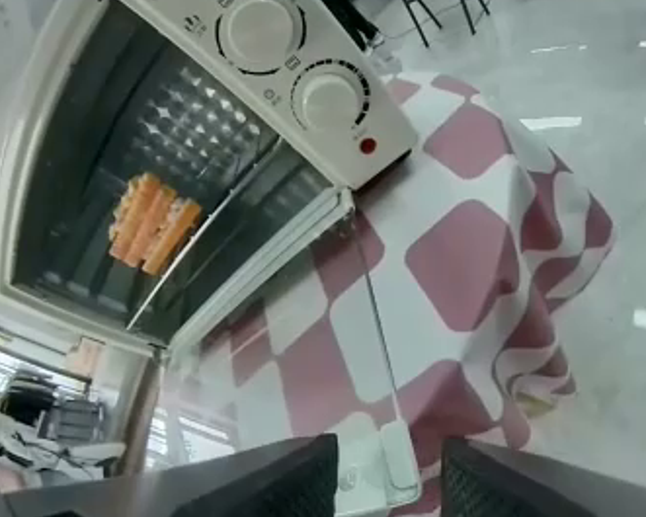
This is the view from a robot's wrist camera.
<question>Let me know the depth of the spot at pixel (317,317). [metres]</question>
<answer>about 0.24 meters</answer>
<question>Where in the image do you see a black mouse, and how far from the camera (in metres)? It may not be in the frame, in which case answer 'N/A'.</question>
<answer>N/A</answer>
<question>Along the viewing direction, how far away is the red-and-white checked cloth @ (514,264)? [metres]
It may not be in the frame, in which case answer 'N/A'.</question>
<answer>about 0.15 meters</answer>
